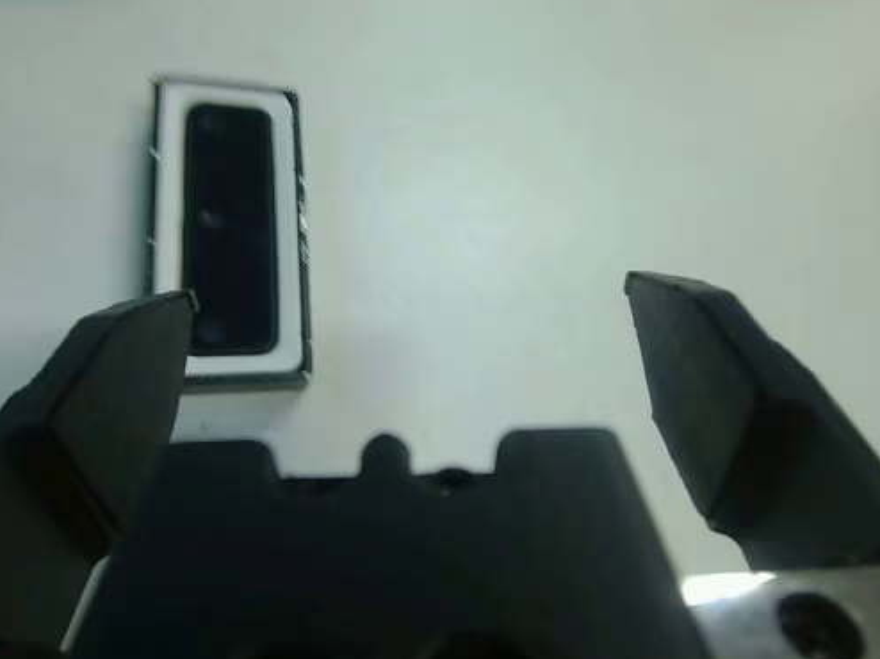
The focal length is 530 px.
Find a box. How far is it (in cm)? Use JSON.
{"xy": [230, 107], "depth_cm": 19.2}
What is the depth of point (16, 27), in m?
0.202
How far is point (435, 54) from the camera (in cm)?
25.5
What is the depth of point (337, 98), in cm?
23.2
